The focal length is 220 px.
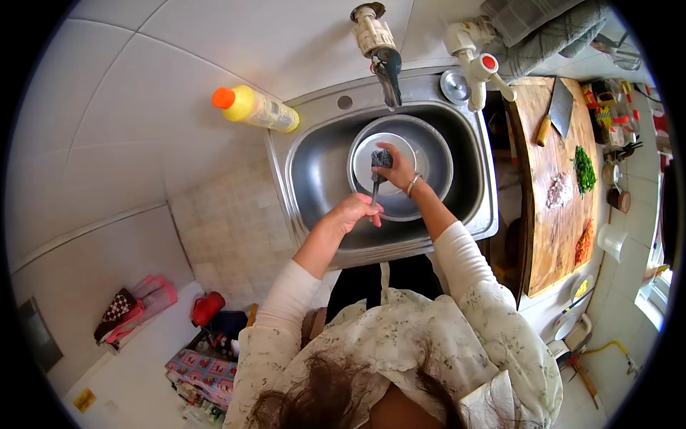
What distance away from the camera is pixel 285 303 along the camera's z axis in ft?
1.13

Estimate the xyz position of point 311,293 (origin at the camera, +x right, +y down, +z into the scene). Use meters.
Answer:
(-0.055, 0.142, 0.379)

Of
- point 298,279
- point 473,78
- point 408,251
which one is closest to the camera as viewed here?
point 473,78

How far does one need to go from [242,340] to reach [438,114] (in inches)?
22.35

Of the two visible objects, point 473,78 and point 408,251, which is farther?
point 408,251

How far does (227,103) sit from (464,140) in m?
0.46

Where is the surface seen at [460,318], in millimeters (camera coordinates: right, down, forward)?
(152, 133, 231)

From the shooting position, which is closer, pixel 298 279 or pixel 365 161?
pixel 298 279

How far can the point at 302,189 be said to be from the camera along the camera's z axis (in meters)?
0.55

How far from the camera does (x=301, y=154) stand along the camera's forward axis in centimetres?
52.1

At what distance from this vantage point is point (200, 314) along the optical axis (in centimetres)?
123.3

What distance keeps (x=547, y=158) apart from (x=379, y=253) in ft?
1.80

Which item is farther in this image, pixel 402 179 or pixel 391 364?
pixel 402 179

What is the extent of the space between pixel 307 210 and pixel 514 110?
0.62 metres

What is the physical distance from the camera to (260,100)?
0.27 m

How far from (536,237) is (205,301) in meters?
1.89

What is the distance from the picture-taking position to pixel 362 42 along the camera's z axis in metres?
0.18

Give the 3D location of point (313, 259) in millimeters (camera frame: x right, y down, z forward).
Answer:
(-49, 79, 382)

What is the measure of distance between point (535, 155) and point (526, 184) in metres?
0.09

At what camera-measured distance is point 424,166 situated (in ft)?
1.78

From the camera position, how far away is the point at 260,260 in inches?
57.87

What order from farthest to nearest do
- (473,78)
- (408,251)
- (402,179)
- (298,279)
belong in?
(408,251) > (402,179) > (298,279) > (473,78)

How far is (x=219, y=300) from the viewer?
149.5 cm
